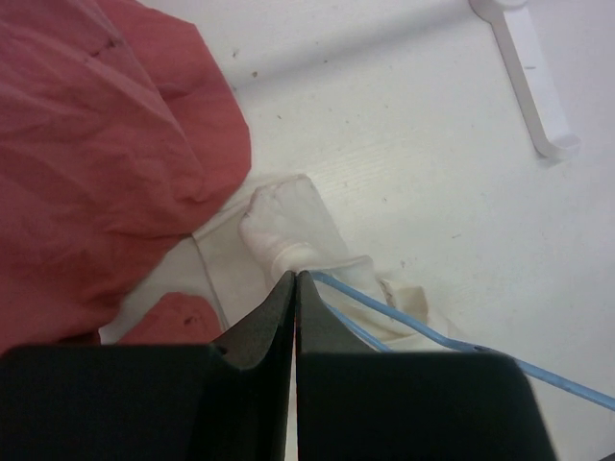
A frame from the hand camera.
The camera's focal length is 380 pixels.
Operator: How much distance separates the camera from the surface at (195, 313)?
Robot: 29.6 centimeters
Operator: How much distance separates the camera from the surface at (552, 427)?
Robot: 38.3 centimeters
Operator: How much distance separates the camera from the surface at (510, 142)?
Robot: 39.0 centimeters
Operator: How much distance separates the camera from the surface at (459, 162)?
Robot: 38.2 centimeters
Operator: How much distance separates the camera from the surface at (369, 237)?
Robot: 36.7 centimeters
Operator: How much distance separates the camera from the surface at (6, 246)?
Robot: 16.2 centimeters
